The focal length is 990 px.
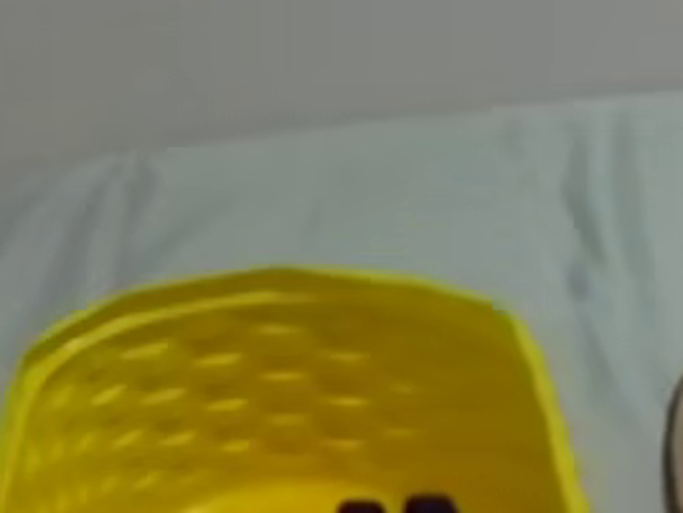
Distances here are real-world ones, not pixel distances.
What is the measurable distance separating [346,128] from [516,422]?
1.360 ft

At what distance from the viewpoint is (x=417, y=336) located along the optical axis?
1.244ft

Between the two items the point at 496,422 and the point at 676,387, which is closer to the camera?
the point at 496,422

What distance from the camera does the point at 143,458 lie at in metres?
0.395

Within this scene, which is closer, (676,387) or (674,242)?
(676,387)

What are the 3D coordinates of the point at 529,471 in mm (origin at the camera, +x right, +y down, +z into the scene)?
(63, 72, 320)

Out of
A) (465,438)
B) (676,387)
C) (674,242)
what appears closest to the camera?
(465,438)

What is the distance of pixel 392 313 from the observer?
380mm

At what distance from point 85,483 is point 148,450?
0.039m

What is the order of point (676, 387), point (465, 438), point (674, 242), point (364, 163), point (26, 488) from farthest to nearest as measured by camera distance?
point (364, 163) → point (674, 242) → point (676, 387) → point (465, 438) → point (26, 488)

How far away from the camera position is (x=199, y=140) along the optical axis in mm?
725

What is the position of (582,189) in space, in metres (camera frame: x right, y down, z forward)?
(0.154, -0.044, 0.618)

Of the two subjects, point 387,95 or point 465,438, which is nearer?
point 465,438

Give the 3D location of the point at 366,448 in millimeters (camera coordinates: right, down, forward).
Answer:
(11, 81, 410)

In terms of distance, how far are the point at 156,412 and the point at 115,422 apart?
0.066ft

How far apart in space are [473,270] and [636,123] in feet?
0.688

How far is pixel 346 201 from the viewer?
63.4 centimetres

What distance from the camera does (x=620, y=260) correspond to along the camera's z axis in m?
0.554

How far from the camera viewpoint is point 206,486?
0.419 metres

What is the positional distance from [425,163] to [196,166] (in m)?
0.162

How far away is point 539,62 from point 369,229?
8.13 inches

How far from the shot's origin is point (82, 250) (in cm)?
62.0

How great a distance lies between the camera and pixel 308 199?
0.643m
